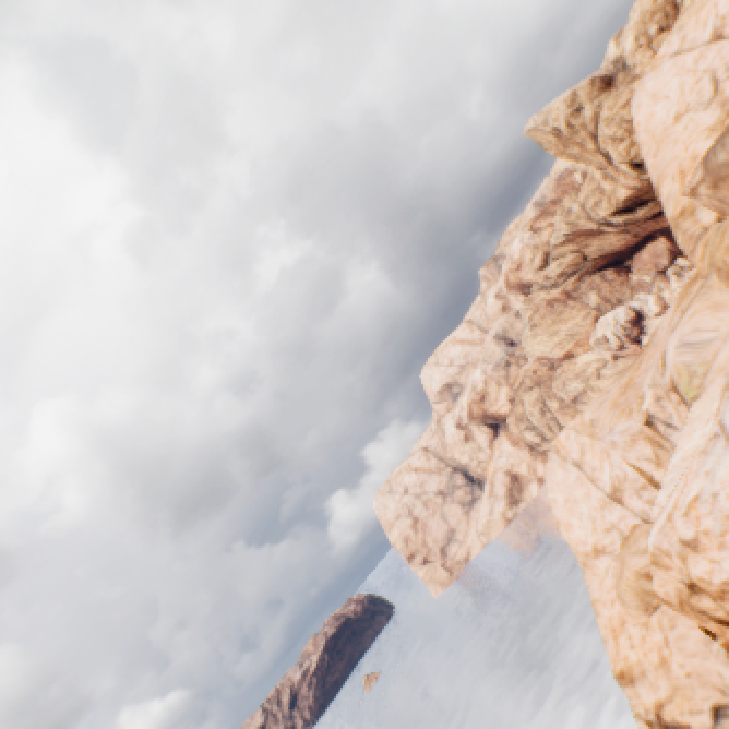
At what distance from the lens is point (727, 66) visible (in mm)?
32975

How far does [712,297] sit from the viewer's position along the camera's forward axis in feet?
90.6

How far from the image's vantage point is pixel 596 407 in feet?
122

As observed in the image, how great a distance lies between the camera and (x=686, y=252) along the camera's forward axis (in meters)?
31.2

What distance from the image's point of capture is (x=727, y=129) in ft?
82.1

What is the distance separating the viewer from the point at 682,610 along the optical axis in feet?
58.2

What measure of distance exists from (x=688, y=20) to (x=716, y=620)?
30386 millimetres

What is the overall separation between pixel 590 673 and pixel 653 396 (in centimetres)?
4602

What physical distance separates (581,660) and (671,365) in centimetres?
5273

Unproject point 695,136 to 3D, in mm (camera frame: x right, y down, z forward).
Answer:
(14522, -9998, 33185)

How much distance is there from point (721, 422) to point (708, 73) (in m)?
24.6

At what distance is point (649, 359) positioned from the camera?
3484cm

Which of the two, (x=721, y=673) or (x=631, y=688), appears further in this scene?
(x=631, y=688)

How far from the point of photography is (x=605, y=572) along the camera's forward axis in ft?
135

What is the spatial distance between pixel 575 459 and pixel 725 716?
48.3 feet

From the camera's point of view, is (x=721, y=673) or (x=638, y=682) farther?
(x=638, y=682)

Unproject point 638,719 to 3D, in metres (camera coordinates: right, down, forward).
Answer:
(15.36, 20.28, 40.28)

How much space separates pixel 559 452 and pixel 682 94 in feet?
64.7

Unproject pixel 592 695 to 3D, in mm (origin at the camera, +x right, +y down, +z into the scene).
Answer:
(20090, 29763, 63095)

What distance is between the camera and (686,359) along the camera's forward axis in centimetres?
2716
